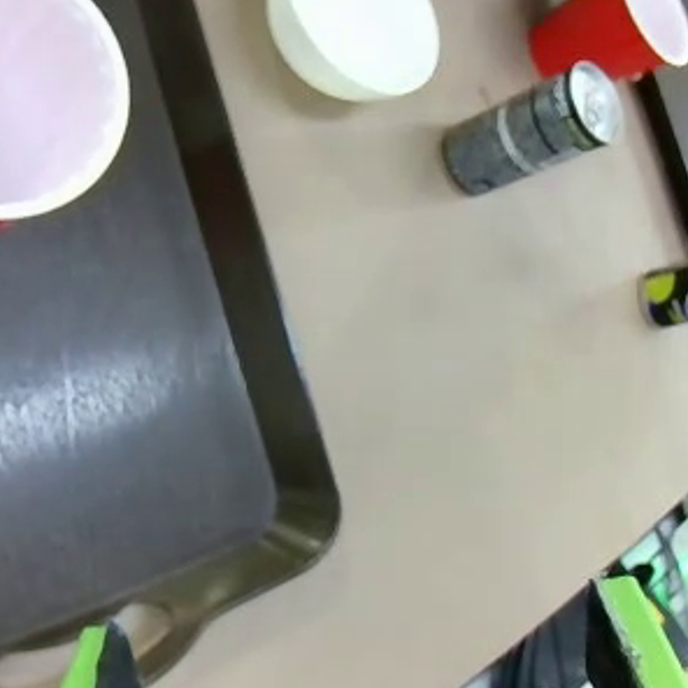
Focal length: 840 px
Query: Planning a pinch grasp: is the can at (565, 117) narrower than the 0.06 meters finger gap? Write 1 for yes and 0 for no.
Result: 1
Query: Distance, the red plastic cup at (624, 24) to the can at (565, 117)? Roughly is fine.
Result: Around 0.16 meters.
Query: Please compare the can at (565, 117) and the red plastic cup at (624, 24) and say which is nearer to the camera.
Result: The closer one is the can.
